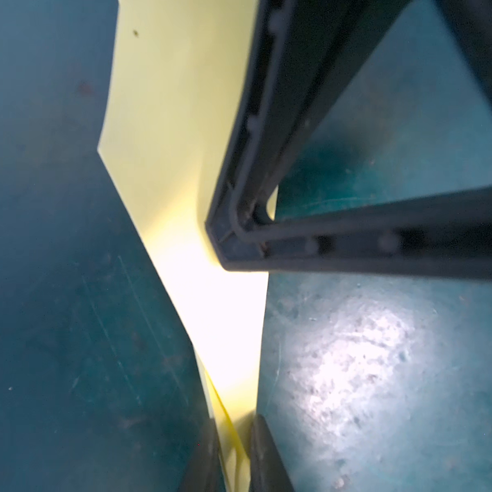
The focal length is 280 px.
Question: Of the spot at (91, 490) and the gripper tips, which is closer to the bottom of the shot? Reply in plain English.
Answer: The spot at (91, 490) is nearer the bottom of the shot than the gripper tips.

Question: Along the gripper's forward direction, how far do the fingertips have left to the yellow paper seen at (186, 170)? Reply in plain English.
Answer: Counting only the direction the gripper points, the yellow paper seen at (186, 170) is ahead of the jaw tips by 3.9 cm.

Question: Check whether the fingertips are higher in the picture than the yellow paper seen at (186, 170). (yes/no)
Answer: No.

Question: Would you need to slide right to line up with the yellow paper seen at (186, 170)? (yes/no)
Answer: No.

